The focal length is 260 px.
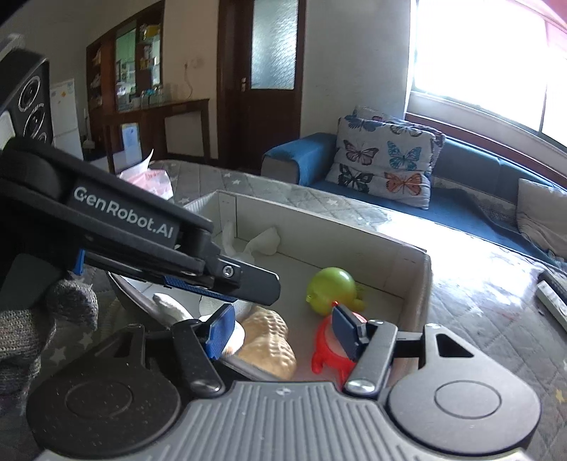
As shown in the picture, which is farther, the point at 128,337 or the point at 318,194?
the point at 318,194

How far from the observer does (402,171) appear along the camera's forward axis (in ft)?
4.29

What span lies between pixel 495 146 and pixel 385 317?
6.943ft

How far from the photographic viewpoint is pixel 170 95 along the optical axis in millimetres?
2241

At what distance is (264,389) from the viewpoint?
0.06m

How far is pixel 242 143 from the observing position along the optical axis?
239.0cm

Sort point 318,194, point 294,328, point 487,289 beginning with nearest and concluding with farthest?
point 294,328 → point 487,289 → point 318,194

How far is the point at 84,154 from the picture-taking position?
321.6 cm

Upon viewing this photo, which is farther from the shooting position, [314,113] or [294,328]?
[314,113]

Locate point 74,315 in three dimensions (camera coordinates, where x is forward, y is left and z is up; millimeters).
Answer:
(82, 87, -29)

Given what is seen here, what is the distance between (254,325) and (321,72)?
1948 mm

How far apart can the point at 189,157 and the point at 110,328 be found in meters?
2.68

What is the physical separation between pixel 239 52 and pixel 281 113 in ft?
2.62

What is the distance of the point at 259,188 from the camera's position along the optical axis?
534 mm

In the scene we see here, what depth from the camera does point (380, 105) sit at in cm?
154.0

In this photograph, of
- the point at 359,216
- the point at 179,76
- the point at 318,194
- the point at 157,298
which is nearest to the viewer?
the point at 157,298

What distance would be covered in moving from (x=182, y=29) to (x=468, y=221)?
2923 millimetres

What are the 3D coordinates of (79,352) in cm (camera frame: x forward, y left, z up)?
(19.3, 20.7, -10.9)

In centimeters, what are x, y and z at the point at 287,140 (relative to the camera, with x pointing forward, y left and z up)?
(214.8, -3.9, 90.5)

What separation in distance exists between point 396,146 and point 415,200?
323mm

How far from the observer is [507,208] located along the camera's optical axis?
1.23 m

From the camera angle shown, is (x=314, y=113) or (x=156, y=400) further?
(x=314, y=113)

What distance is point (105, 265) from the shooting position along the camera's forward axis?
123 mm
